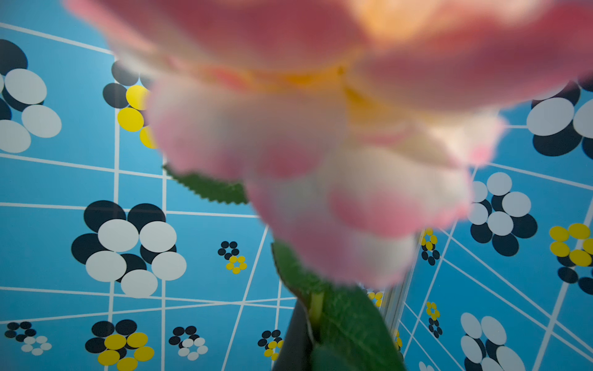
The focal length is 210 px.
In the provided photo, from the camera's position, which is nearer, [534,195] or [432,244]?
[534,195]

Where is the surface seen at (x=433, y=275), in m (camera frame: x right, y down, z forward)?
(0.255, 0.178, 0.421)

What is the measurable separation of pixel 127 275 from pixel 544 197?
2.105 ft

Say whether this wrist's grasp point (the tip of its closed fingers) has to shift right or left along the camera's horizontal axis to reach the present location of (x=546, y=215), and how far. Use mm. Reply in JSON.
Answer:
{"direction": "right", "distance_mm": 312}

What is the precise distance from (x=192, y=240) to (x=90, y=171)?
0.566ft

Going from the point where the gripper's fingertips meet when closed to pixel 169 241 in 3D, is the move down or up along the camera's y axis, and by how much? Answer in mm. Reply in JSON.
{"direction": "down", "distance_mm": 47}

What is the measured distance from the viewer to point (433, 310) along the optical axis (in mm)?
417

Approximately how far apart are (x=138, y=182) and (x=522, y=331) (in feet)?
1.96

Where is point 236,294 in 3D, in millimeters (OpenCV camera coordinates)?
(-146, 216, 422)

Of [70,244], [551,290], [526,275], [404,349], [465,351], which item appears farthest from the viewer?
[404,349]

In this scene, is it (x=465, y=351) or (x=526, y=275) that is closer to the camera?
(x=526, y=275)

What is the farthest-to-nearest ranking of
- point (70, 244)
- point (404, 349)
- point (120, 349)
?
point (404, 349), point (120, 349), point (70, 244)

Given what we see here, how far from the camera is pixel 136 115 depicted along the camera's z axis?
303 mm

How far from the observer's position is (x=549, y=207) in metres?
0.27

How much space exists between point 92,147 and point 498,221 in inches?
24.28

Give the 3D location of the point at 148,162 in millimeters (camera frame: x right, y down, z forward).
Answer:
(-249, -28, 322)

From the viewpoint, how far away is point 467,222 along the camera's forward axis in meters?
0.37

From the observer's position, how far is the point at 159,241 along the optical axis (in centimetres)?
35.4

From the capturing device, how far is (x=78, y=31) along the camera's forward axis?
0.26 metres

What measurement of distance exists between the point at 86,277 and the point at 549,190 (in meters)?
0.69

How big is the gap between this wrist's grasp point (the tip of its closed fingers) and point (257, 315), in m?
0.43

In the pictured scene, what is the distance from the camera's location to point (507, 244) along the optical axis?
0.31 meters

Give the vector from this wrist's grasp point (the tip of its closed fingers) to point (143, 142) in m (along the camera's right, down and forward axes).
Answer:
(-0.251, -0.106, 0.218)

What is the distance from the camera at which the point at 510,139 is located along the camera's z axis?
0.31 meters

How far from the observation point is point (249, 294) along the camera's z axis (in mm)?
431

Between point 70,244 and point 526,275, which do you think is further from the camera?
point 70,244
